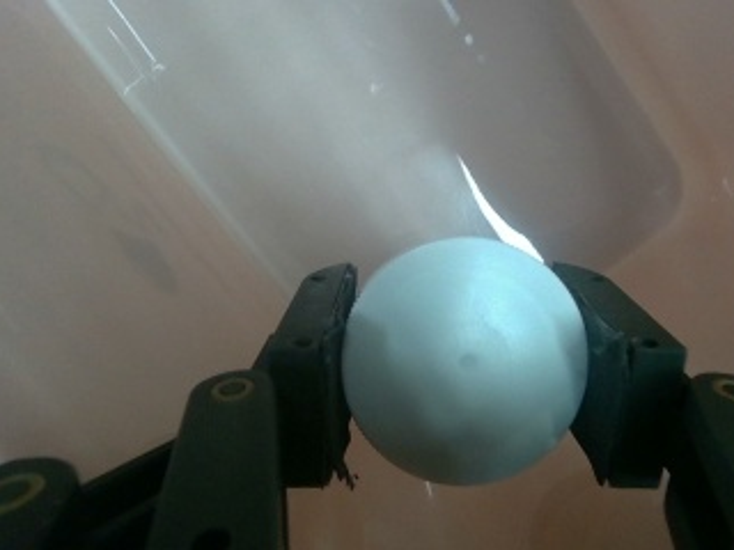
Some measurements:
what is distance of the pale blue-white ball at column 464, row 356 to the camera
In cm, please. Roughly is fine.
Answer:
8 centimeters.
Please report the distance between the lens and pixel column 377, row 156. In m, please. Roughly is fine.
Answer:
That's 0.18 meters.
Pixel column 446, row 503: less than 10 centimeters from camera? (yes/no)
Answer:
no
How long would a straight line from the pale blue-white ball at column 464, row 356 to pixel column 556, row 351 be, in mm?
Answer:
They're about 16 millimeters apart.
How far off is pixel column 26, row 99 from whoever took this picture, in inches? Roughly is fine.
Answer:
Around 7 inches.
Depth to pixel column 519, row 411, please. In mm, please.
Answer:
It's roughly 78 millimeters from the lens.
